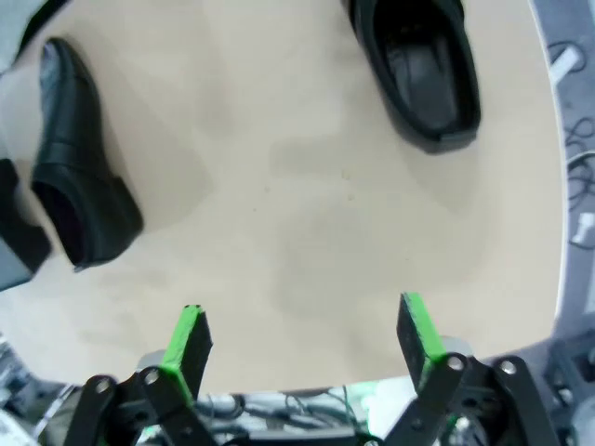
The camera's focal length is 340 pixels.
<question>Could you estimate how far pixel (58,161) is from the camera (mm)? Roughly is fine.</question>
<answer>257mm</answer>
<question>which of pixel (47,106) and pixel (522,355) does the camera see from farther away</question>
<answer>pixel (522,355)</answer>
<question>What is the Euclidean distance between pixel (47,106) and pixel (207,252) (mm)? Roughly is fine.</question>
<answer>252mm</answer>
